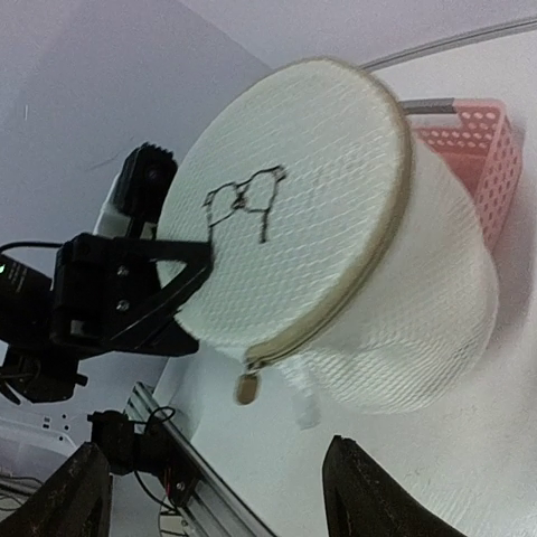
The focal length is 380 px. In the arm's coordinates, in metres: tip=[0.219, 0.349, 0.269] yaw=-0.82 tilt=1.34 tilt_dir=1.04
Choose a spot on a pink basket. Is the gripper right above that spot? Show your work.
Pink basket: pixel (478, 148)
Spot straight below the gripper: (492, 478)
Error right in the image ≈ 0.134 m, after correcting for the viewing angle (in raw pixels, the point is left of the landing spot)
Error up in the image ≈ 0.296 m
Image right, in the arm's axes = (cos(yaw), sin(yaw)) = (cos(-0.82), sin(-0.82)) = (0.682, -0.731)
Image up, in the arm's axes = (-sin(yaw), cos(yaw)) = (0.731, 0.682)
Move = error right · image right + error up · image up = 0.134 · (0.682, -0.731) + 0.296 · (0.731, 0.682) = (0.308, 0.104) m
Goal = tip + move = (0.219, 0.349) + (0.308, 0.104) = (0.527, 0.453) m
Distance to move = √(0.308² + 0.104²) = 0.325 m
Lined up (within 0.02 m)? 0.325 ≥ 0.02, so no
